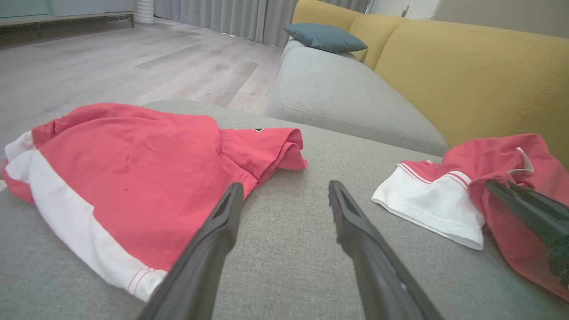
Can you tell if the spot at pixel <407, 71> is more than 0.5 m away from the camera?
yes
Can you tell if the garment @ <489, 156> is more than 0.2 m away from the camera?
yes
Can you tell if the blue pillow @ <324, 37> is more than 3.1 m away from the camera?
no
Can you tell if the spot at pixel <112, 78> is more than 3 m away from the camera?
no
Can you tell if the spot at pixel <238, 22> is more than 2 m away from the camera?
yes
Can you tell if the spot at pixel <178, 42> is more than 4 m away from the camera?
no
I'd like to know the distance between the garment @ <489, 156> and the blue pillow @ <324, 37>.
1.49 m
